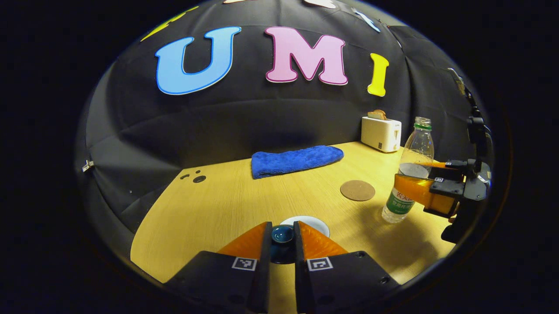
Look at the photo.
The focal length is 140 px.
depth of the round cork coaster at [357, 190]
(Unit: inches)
About 12.1in.

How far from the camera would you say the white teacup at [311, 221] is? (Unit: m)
About 0.196m.

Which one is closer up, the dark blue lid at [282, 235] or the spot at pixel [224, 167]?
The dark blue lid at [282, 235].

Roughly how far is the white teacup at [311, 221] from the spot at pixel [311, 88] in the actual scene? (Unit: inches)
About 19.6in.

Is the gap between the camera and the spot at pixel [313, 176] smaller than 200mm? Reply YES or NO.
NO.

